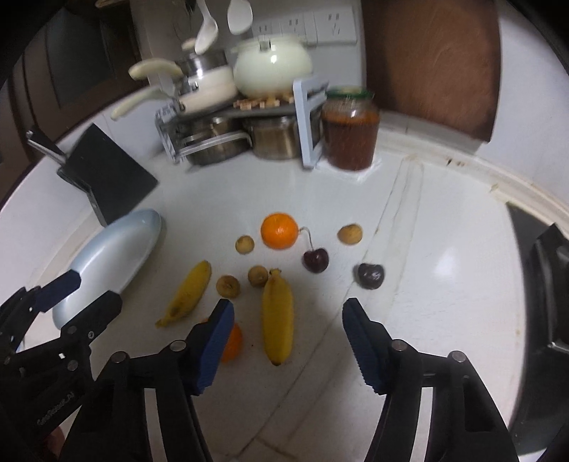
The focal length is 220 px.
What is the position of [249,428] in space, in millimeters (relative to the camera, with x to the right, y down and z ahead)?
(-34, 164, 142)

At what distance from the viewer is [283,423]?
144 millimetres

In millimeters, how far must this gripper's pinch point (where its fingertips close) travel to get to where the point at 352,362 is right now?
103

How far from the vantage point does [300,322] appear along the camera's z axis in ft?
0.688

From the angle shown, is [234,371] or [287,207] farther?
[287,207]

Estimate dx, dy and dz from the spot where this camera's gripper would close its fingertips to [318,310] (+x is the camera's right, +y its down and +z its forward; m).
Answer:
(0.030, 0.031, 0.087)

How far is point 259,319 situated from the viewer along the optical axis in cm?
21.7

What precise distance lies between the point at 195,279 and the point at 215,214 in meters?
0.141

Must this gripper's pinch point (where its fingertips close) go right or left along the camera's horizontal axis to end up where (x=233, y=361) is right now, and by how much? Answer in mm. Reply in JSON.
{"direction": "left", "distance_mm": 55}

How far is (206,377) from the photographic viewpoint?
0.068 m

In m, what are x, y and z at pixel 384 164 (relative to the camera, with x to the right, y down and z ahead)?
(0.192, -0.161, 0.387)

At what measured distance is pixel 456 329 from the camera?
0.168m

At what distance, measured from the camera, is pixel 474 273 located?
0.204 m

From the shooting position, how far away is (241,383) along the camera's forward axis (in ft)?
0.568

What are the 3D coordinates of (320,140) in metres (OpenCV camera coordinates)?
(0.058, -0.187, 0.360)

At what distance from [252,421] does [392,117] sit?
55.5 centimetres

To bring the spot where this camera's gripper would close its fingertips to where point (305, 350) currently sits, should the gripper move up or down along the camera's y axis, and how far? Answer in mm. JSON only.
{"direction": "down", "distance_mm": 63}

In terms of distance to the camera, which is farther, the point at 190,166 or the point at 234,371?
the point at 190,166

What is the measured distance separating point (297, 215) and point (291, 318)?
16.4 cm

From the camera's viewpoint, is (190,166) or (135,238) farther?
(190,166)

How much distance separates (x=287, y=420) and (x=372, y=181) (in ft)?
1.198

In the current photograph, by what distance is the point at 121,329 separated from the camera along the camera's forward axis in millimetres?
219

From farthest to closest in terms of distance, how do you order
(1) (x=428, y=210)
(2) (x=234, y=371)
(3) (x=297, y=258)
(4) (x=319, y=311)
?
(1) (x=428, y=210), (3) (x=297, y=258), (4) (x=319, y=311), (2) (x=234, y=371)

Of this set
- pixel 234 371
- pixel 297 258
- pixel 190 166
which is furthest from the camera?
pixel 190 166

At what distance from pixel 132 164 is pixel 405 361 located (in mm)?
548

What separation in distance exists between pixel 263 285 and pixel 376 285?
0.122 meters

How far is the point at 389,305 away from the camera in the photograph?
0.675ft
